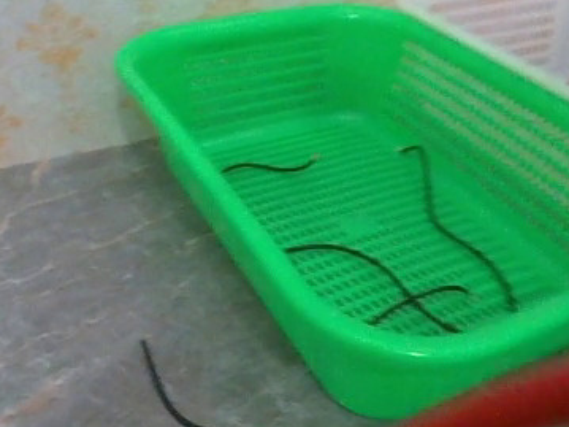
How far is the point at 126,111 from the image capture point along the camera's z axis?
0.54 meters

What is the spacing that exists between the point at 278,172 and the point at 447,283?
16.9 centimetres

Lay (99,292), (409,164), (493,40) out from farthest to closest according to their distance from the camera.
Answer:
(493,40)
(409,164)
(99,292)

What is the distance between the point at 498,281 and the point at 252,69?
0.27 m

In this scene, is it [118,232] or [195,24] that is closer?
[118,232]

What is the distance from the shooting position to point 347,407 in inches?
12.86

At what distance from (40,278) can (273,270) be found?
0.661 ft

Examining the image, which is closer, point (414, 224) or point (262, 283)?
point (262, 283)

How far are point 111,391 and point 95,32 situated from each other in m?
0.29

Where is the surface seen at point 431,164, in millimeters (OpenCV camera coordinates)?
(122, -40, 525)

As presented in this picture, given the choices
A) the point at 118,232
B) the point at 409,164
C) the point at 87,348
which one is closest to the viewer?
the point at 87,348

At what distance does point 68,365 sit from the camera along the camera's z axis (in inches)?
13.66

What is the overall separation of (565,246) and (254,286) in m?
0.21

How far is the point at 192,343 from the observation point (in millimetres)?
366

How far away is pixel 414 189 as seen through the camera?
0.50m

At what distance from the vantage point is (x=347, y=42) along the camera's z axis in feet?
1.86

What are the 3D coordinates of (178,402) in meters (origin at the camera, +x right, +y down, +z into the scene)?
(-0.058, 0.103, 0.331)

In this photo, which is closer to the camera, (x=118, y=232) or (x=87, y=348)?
(x=87, y=348)

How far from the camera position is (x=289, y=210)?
1.540ft

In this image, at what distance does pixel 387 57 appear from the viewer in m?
0.56

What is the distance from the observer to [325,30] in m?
0.56

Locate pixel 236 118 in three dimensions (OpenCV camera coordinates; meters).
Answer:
(-0.042, -0.083, 0.552)

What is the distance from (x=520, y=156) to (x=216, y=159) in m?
0.23
